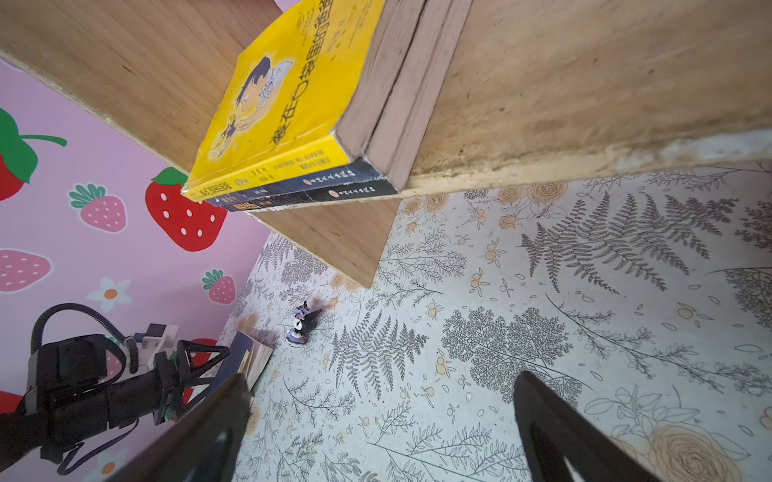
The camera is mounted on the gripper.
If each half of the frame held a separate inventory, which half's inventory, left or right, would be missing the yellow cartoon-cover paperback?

right

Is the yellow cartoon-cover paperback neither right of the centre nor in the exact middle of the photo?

yes

